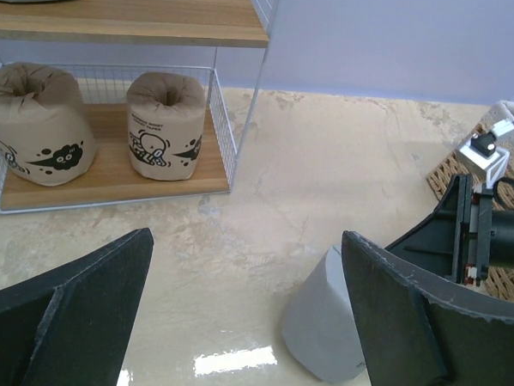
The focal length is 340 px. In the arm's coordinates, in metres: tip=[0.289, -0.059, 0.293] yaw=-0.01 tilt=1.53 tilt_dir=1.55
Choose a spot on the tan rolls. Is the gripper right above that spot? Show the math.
Tan rolls: pixel (166, 126)
Spot straight below the gripper: (201, 366)
Error right in the picture ≈ -0.073 m
Error up in the picture ≈ 0.230 m
Picture right, in the arm's axes = (cos(yaw), sin(yaw)) = (cos(-0.01), sin(-0.01)) = (1.000, -0.010)
Picture up, in the arm's axes = (-sin(yaw), cos(yaw)) = (0.010, 1.000)
Move = error right × picture right + error up × picture up = -0.073 × (1.000, -0.010) + 0.230 × (0.010, 1.000) = (-0.071, 0.231) m
New position = tip + move = (0.289, -0.059) + (-0.071, 0.231) = (0.218, 0.172) m
Distance to move = √((-0.071)² + 0.231²) = 0.242 m
Lined up (within 0.02 m)? 0.242 ≥ 0.02, so no
